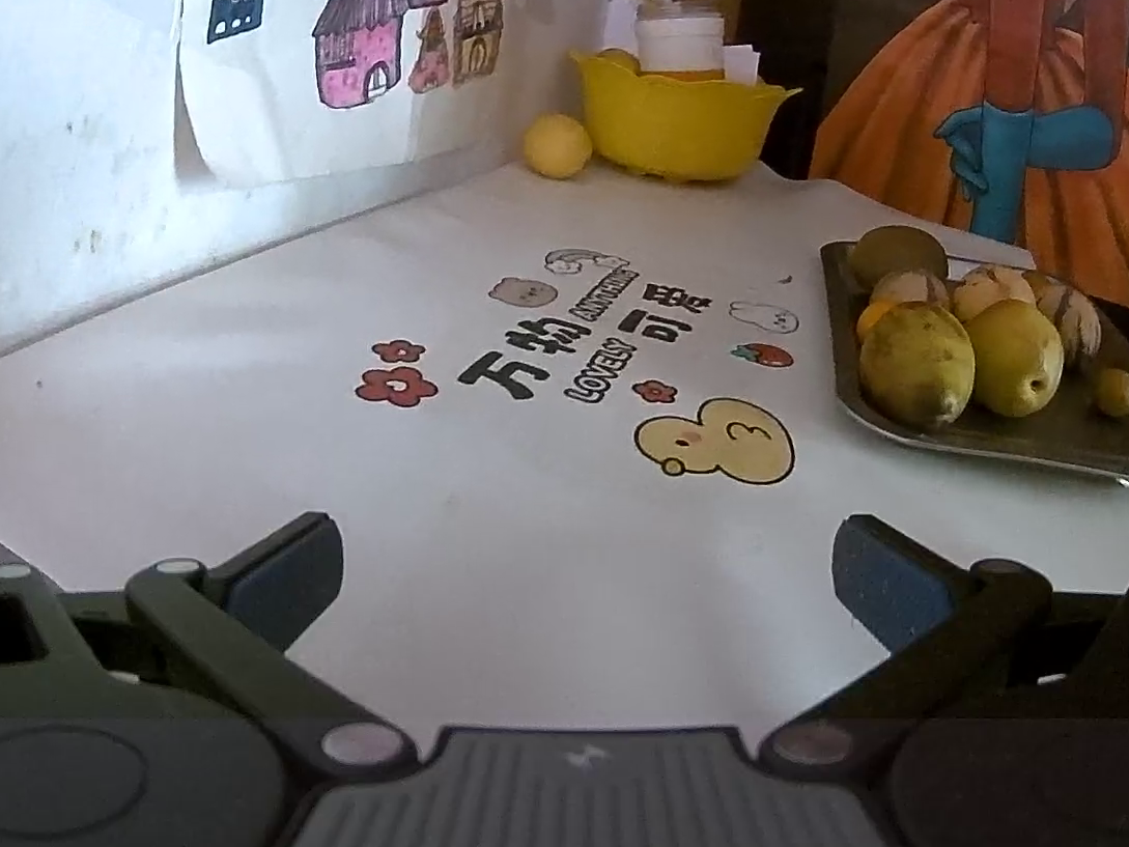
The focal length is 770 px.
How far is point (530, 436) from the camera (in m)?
0.272
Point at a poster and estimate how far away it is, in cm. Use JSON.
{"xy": [1046, 29], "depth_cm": 80.8}
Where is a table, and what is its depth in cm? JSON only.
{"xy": [372, 476], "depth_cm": 23.7}
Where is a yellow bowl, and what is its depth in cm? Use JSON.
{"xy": [673, 128], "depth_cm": 63.8}
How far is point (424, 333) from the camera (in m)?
0.336
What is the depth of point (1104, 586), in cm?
22.2
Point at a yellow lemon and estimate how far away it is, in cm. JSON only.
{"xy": [558, 144], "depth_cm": 61.6}
